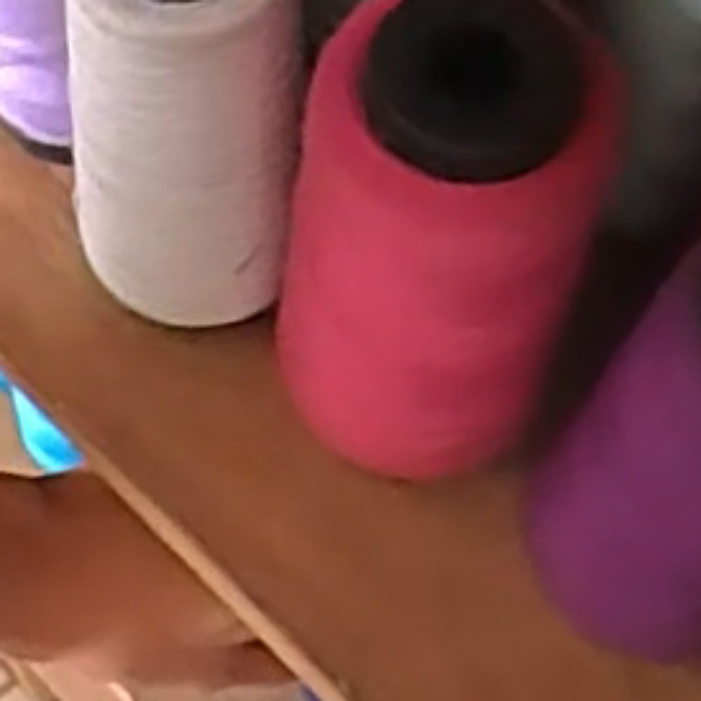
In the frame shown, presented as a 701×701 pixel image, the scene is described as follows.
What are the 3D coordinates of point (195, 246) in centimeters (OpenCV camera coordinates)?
(-2.8, -1.9, 29.6)

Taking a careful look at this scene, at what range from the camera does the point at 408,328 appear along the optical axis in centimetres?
25.8

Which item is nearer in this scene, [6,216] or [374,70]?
[374,70]

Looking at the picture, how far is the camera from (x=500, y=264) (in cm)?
24.1

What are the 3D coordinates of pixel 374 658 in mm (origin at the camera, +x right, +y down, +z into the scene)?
(4, 58, 310)

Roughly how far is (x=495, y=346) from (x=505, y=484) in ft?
0.200

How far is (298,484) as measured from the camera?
32.1 centimetres

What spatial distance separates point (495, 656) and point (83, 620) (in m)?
0.175

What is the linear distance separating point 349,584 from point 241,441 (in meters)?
0.036

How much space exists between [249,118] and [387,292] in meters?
0.037

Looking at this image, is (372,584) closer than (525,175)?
No

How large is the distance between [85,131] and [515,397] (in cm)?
9.0

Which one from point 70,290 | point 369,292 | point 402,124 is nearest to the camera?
point 402,124

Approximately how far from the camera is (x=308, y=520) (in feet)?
1.043

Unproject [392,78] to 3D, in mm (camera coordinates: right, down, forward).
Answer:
(6, -39, 229)

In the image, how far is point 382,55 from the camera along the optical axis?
231 mm

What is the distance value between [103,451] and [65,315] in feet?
0.102

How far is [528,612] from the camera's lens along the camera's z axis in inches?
12.36

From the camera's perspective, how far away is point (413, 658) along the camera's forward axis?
0.310 meters

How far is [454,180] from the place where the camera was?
0.228 meters

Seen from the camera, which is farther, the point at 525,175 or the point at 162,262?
the point at 162,262

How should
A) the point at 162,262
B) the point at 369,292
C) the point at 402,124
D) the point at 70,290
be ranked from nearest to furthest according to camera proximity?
the point at 402,124, the point at 369,292, the point at 162,262, the point at 70,290

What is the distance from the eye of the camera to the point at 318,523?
0.318 meters
